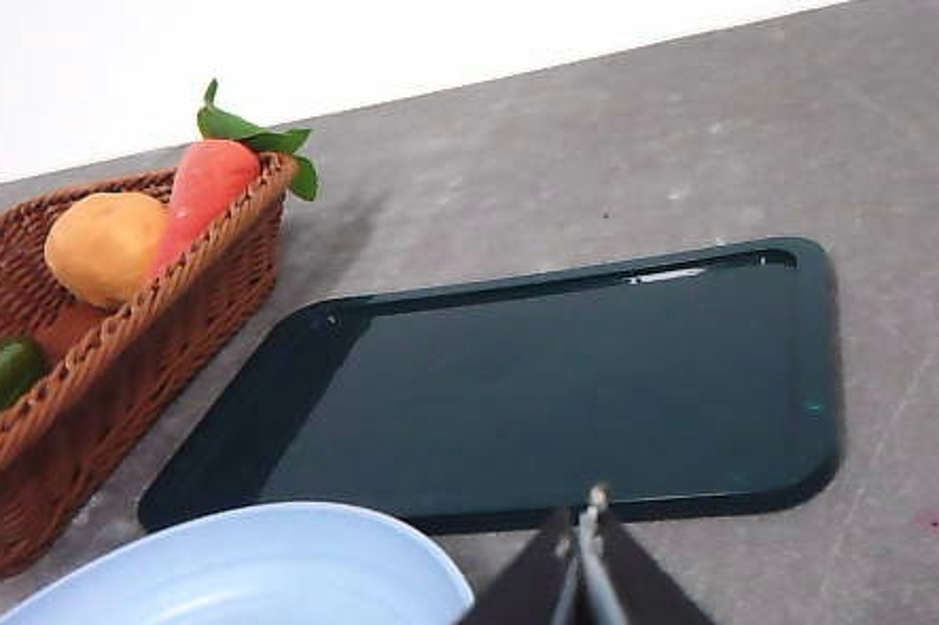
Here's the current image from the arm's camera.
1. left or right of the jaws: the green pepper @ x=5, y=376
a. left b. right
a
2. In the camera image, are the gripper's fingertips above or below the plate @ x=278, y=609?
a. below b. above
b
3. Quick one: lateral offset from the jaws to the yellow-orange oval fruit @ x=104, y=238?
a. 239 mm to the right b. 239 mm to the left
b
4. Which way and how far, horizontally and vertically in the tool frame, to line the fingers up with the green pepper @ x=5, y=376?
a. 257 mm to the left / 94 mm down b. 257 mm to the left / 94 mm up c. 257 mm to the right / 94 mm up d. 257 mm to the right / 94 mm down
a
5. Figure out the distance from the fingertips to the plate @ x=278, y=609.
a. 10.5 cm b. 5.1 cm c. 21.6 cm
c
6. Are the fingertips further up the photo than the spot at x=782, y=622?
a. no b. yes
b
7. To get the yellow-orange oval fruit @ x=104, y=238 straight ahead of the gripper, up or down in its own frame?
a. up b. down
b
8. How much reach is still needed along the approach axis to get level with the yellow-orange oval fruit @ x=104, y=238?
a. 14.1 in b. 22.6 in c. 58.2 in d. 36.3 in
a
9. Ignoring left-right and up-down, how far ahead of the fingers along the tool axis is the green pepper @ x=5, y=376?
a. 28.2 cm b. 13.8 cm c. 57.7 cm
a
